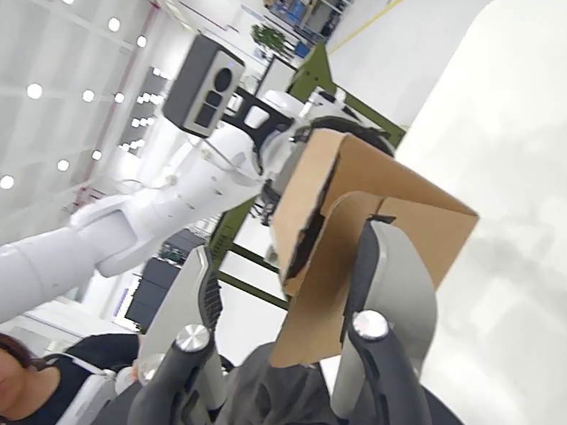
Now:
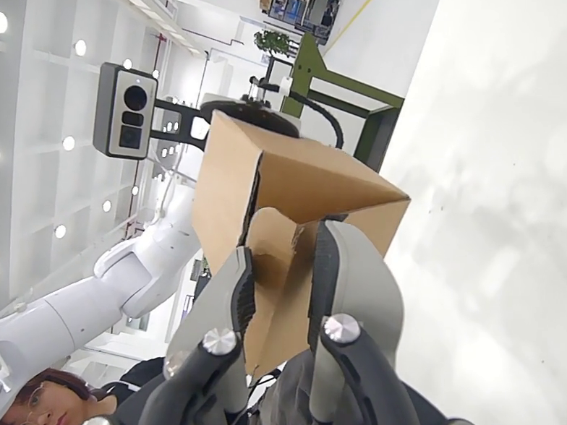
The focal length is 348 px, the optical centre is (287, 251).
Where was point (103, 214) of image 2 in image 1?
[58, 173]
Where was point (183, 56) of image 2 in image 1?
[174, 29]
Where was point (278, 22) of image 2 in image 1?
[277, 19]
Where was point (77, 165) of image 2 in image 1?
[39, 116]
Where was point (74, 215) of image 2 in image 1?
[24, 168]
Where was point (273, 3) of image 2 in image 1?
[276, 0]
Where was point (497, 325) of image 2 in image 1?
[474, 347]
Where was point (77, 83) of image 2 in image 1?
[56, 30]
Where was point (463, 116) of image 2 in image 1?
[465, 158]
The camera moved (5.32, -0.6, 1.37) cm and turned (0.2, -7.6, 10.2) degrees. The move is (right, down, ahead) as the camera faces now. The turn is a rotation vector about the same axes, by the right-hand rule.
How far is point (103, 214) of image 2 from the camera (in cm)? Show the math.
In image 1: (58, 173)
Lens distortion: small
Without the rotation = (58, 173) rotated by (-0.2, 7.6, -10.2) degrees = (110, 215)
Parallax in x = 110 - 103 = 7 px, too small to triangulate
Estimated depth ≈ 588.0 cm
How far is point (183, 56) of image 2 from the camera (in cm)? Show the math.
In image 1: (174, 29)
Lens distortion: too large to triangulate
Estimated depth ≈ 614.4 cm
